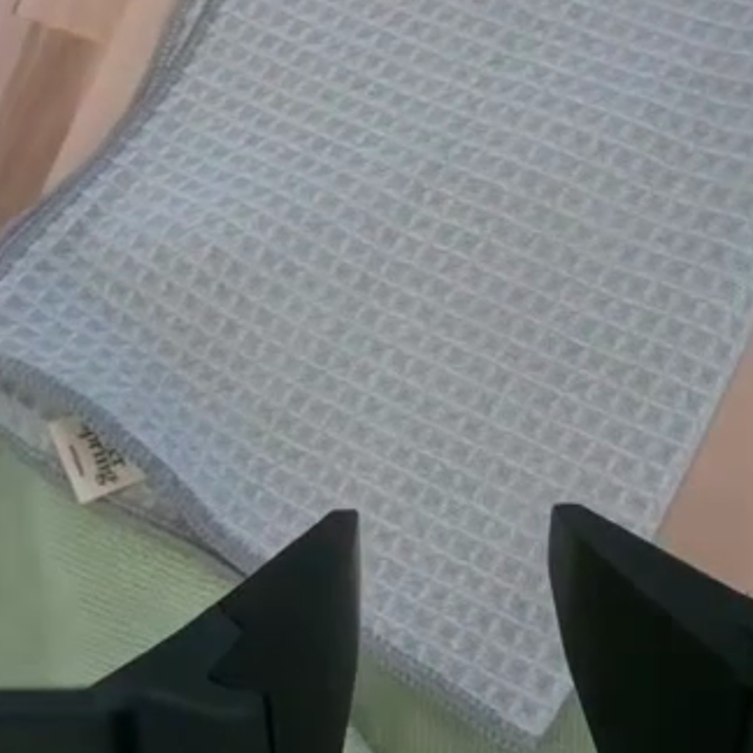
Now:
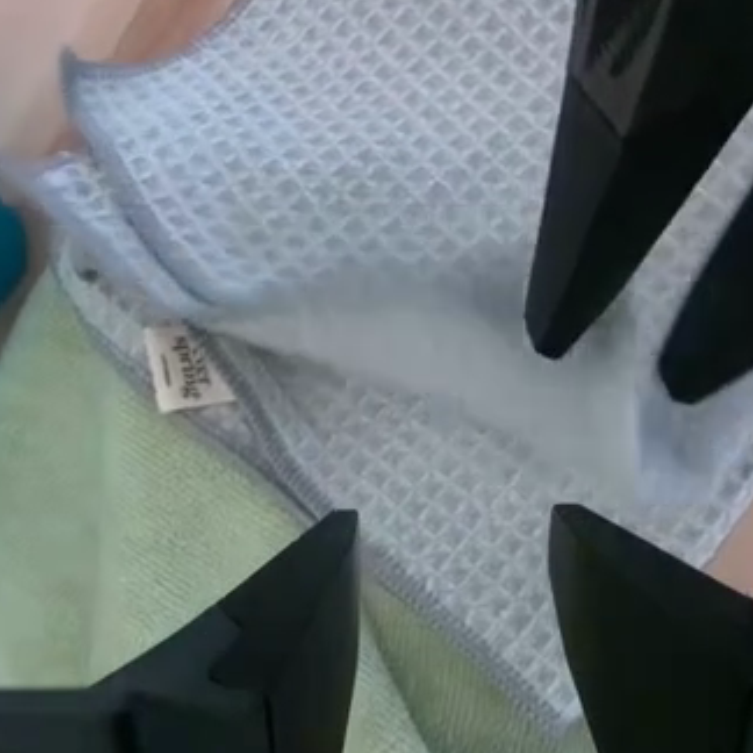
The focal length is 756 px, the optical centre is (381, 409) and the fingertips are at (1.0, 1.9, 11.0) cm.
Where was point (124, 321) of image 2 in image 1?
[29, 418]
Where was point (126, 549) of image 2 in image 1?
[74, 642]
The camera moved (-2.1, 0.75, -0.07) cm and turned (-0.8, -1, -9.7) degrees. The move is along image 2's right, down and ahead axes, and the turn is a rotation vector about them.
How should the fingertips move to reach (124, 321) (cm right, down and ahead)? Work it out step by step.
Match in image 1: (29, 418)
Lens distortion: small
Without the rotation = (29, 418) rotated by (0.8, 1, 9.7) degrees = (49, 350)
Parallax in x = 49 - 124 = -75 px
Pixels from centre = 49 - 381 = -332 px
Depth = (focal length * move right - pixels from centre * move ahead) / parallax = (756 * (-2.1) - (-332) * (-0.07)) / (-75) = (-1587.6 - 23.24) / (-75) = -1610.84 / (-75) = 21.5 cm
Right of the camera = (x - centre x) * depth / focal length = (124 - 381) * 21.5 / 756 = -7.3 cm
Down from the camera = (y - centre y) * depth / focal length = (321 - 409) * 21.5 / 756 = -2.5 cm
Offset = (right, down, depth) - fingertips = (-7.3, -2.5, 21.5) - (1.0, 1.9, 11.0) = (-8.3, -4.4, 10.5) cm
Between the fingers? no
